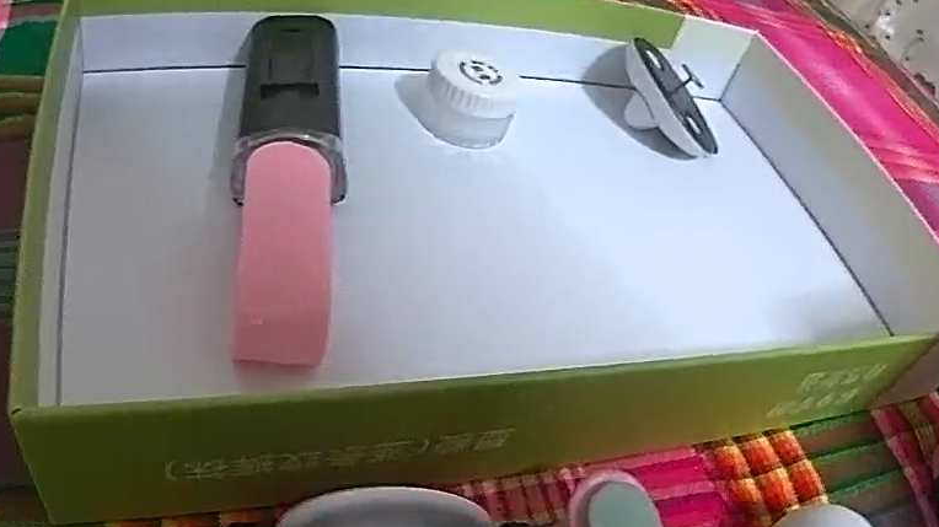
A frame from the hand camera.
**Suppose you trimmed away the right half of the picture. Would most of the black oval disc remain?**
No

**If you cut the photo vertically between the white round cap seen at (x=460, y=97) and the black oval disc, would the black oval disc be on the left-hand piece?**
No

